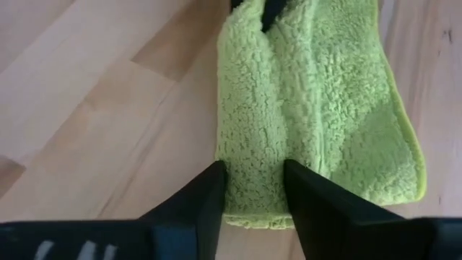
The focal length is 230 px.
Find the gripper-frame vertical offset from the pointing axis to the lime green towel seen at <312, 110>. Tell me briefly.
It's 27 millimetres up.

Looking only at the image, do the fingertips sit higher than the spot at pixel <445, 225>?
Yes.

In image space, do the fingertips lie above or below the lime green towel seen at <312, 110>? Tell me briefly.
The fingertips appear below the lime green towel seen at <312, 110> in the image.

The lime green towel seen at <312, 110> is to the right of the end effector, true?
yes

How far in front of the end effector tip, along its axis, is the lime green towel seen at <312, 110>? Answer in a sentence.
Along the tool axis, the lime green towel seen at <312, 110> sits beyond the tool tip by 9 millimetres.

